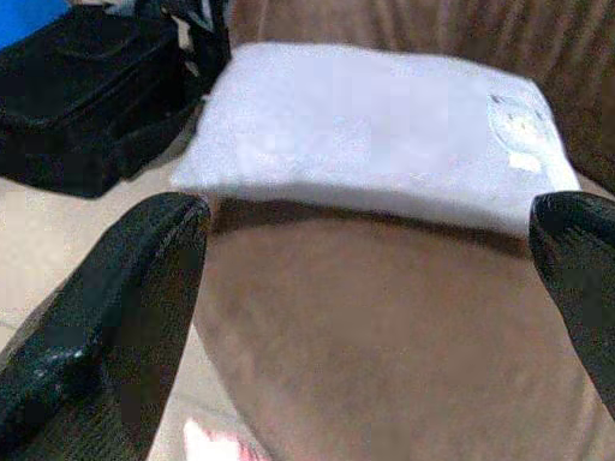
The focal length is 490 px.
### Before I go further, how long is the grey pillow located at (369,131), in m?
0.384 meters

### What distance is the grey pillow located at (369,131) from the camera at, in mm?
495 millimeters

